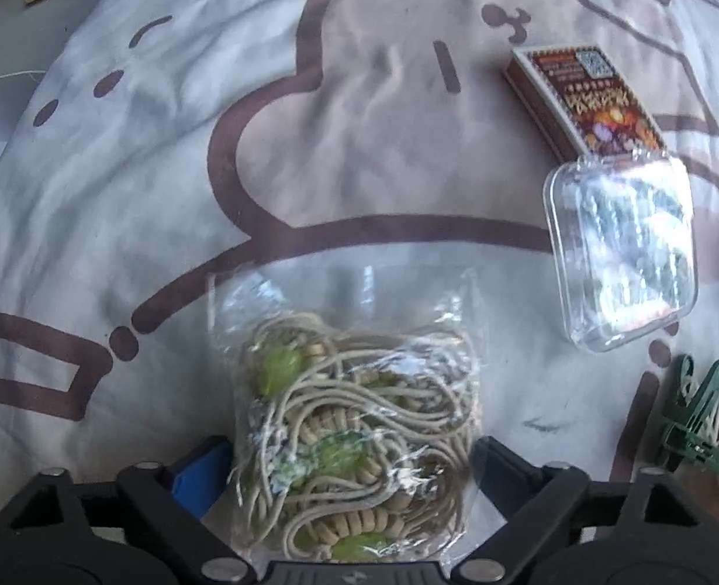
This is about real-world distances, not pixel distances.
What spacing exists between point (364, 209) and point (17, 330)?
13.0cm

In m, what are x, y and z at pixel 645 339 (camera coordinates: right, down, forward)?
(0.114, 0.016, 0.145)

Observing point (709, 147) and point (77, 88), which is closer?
point (77, 88)

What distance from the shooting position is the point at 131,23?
0.516ft

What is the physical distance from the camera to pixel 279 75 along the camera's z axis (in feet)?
0.501

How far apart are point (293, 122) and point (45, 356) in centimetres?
11.9

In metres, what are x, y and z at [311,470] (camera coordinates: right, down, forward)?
(-0.013, 0.047, 0.108)

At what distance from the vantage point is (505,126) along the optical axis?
0.160 metres

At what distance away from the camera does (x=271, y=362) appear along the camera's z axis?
0.116 meters

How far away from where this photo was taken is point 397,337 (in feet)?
0.397

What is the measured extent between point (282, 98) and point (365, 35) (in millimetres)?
51

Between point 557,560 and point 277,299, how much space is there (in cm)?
10.2

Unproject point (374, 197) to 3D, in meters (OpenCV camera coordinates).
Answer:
(0.005, -0.032, 0.144)

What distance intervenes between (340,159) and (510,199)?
6.3 centimetres

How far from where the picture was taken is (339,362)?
11.5 centimetres

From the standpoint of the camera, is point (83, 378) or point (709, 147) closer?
point (83, 378)

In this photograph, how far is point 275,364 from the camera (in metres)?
0.116

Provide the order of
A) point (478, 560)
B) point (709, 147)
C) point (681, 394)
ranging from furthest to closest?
1. point (709, 147)
2. point (681, 394)
3. point (478, 560)

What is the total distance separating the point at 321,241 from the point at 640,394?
0.436ft

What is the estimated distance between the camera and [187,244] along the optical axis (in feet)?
0.432

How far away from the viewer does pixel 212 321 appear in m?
0.128

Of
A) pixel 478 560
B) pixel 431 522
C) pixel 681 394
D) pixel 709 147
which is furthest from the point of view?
pixel 709 147

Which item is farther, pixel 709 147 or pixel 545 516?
pixel 709 147
